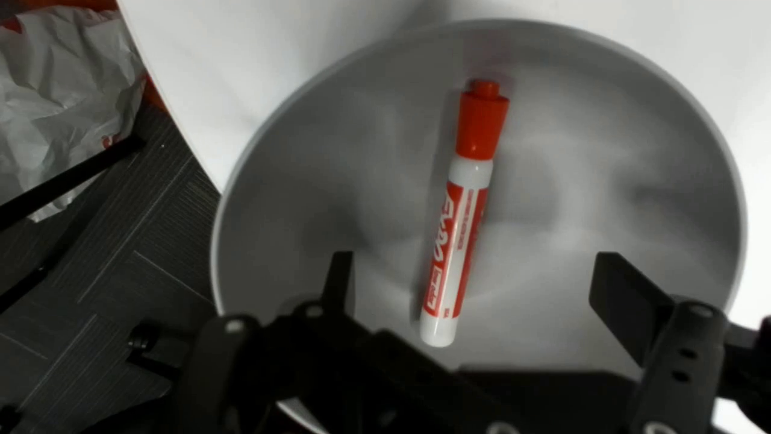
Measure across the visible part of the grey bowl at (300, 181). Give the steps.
Actual size: about 14.9 cm
Edge pixels: (228, 182), (744, 207)
Size in pixels = sqrt((744 - 228)^2 + (207 - 182)^2) = 517 px
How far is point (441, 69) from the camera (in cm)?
14.9
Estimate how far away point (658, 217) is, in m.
0.162
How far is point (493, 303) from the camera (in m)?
0.209
